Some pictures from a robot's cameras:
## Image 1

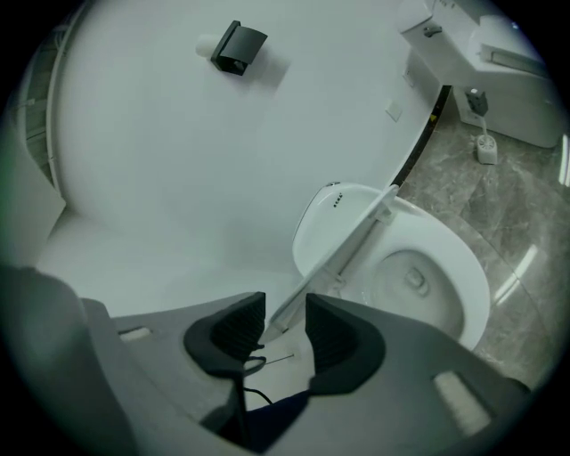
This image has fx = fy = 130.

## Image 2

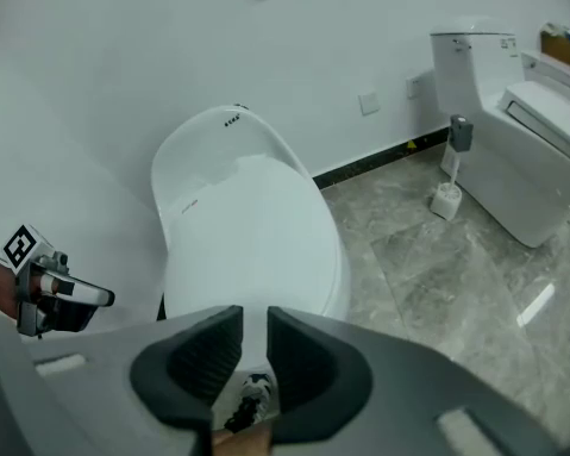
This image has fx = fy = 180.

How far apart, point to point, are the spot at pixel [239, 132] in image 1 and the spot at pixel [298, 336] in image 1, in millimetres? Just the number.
1157
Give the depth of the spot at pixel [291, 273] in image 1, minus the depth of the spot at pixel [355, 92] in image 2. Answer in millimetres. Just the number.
468
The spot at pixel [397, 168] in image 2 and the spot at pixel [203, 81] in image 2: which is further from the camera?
spot at pixel [397, 168] in image 2
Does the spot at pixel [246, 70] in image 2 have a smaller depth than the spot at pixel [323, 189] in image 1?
no
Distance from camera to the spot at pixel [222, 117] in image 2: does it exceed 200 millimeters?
yes
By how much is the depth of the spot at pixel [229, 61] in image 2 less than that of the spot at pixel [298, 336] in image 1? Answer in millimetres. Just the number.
245
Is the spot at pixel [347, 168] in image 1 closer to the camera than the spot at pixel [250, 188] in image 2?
no
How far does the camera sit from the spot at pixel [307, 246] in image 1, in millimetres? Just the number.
479
